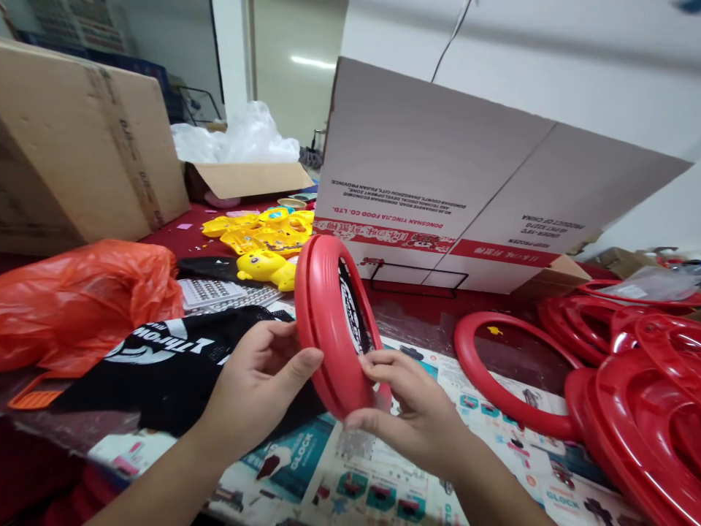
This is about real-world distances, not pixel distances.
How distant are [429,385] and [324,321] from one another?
105mm

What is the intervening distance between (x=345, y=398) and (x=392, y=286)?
44.5 centimetres

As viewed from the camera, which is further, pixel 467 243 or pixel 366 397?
pixel 467 243

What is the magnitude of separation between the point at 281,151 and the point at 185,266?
0.733 m

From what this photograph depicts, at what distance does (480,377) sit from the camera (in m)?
0.403

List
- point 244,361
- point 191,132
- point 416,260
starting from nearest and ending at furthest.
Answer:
1. point 244,361
2. point 416,260
3. point 191,132

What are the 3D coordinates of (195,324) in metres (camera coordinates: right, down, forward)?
(-0.226, 0.120, 0.368)

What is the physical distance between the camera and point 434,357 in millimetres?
433

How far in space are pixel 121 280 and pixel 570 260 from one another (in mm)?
1054

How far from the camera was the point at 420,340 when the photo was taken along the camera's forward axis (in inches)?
18.30

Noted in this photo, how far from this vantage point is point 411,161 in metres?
0.349

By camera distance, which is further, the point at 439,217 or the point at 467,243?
the point at 467,243

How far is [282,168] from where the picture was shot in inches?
36.10

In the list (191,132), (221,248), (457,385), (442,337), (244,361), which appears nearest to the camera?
(244,361)

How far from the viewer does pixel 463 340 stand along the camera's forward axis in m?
0.459

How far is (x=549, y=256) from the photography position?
1.748 ft

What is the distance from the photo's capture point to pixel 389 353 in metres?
0.214

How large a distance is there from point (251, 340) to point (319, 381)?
6.6cm

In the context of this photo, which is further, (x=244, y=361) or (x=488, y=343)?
(x=488, y=343)

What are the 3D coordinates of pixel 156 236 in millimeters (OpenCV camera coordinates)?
(-485, -90, 639)

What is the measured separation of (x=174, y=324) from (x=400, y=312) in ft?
1.320

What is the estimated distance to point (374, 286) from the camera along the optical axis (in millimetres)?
595

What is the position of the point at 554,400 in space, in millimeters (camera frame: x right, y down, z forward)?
(371, 331, 398)
